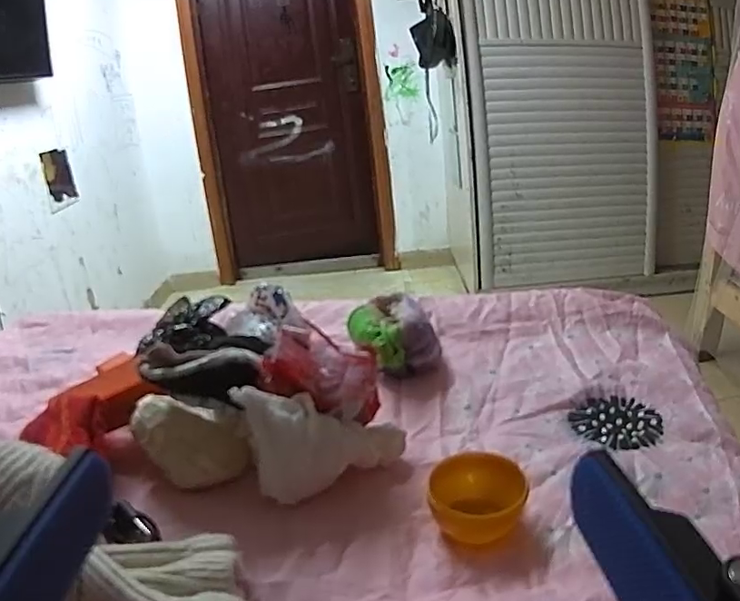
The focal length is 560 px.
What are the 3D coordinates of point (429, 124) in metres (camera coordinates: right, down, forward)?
(0.285, -0.820, 2.518)

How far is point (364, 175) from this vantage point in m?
2.72

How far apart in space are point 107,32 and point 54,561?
269.4 cm

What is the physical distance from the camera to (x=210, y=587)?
164 millimetres

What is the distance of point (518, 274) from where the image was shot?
218.3cm

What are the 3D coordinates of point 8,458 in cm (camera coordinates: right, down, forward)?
(-13.5, 6.0, 17.2)

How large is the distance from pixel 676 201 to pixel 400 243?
135.1 cm

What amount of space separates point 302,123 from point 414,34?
34.34 inches

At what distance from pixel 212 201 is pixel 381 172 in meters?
0.84

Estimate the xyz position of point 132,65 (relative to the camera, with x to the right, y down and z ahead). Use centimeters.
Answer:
(-115.0, -115.6, 238.6)

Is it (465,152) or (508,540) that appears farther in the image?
(465,152)

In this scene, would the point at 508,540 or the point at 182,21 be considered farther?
the point at 182,21

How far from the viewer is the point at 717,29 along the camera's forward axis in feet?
5.96

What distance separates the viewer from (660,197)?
2.08m

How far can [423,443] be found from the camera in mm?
275

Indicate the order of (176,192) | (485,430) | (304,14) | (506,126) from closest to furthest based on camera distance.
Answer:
(485,430), (506,126), (304,14), (176,192)

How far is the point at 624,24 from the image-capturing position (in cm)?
178.8

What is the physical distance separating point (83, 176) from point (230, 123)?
0.86 metres

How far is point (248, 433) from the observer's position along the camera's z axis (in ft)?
0.79

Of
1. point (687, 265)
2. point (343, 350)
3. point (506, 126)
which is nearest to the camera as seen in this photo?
point (343, 350)

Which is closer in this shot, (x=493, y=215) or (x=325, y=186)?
(x=493, y=215)

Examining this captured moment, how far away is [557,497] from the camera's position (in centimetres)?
22.5

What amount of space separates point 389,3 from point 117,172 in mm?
1455
